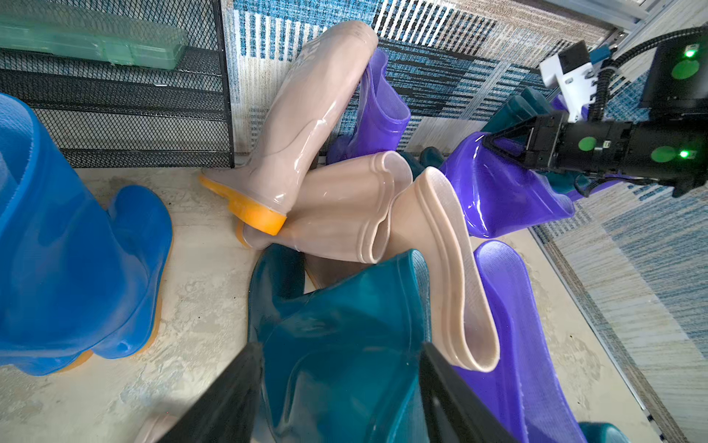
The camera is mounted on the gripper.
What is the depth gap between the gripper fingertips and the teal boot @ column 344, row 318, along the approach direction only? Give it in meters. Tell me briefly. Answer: 0.117 m more.
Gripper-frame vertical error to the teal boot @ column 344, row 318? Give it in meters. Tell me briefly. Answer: It's 0.112 m down.
